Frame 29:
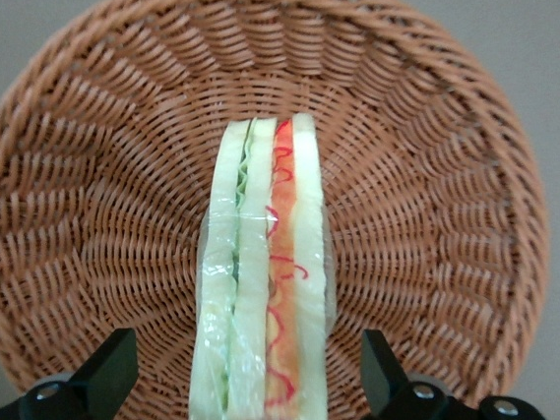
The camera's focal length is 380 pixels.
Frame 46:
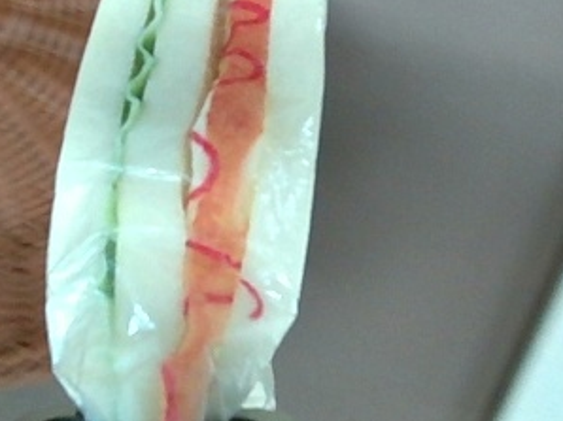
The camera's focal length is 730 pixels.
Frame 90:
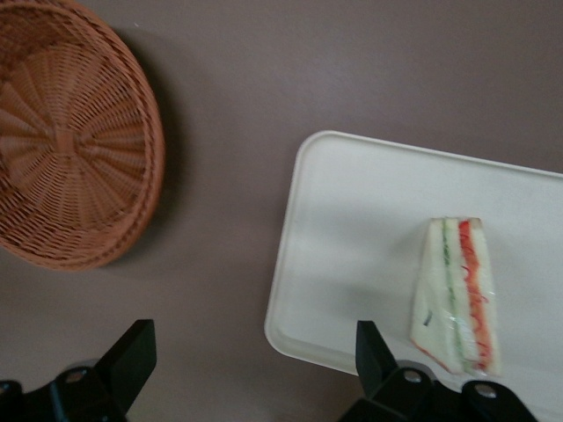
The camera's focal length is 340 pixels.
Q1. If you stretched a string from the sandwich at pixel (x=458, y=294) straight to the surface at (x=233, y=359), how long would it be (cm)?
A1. about 28.3 cm

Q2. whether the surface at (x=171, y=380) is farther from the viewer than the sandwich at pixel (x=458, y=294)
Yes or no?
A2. yes

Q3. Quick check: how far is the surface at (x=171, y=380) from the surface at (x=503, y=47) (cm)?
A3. about 54.3 cm

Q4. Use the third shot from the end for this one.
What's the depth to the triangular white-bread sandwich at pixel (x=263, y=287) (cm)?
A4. about 13.9 cm

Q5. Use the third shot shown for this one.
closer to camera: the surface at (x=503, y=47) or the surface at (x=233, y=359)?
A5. the surface at (x=503, y=47)

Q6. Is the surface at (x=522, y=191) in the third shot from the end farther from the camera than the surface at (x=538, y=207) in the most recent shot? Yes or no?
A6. no

